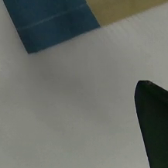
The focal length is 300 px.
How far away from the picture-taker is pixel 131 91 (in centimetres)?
26.0

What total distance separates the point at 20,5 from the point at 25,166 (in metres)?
0.139

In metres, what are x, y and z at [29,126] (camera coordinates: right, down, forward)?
(-0.046, 0.035, 0.257)

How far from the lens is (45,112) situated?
0.255 metres

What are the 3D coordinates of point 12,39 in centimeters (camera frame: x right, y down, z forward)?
(-5.6, -3.4, 23.1)

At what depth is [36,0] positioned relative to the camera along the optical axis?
0.221 m

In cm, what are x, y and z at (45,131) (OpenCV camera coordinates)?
(-3.3, 4.0, 26.1)

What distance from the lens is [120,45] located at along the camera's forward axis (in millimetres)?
245

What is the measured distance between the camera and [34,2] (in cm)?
22.1

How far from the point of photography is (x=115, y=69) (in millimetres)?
251

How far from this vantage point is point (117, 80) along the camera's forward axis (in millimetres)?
255

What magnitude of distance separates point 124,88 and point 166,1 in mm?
78

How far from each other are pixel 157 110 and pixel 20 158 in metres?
0.176

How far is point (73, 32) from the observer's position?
233 millimetres

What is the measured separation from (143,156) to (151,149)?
0.521 ft

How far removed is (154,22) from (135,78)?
4.8 cm

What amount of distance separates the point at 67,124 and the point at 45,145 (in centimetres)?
2.7

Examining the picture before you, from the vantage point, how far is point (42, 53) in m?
0.238
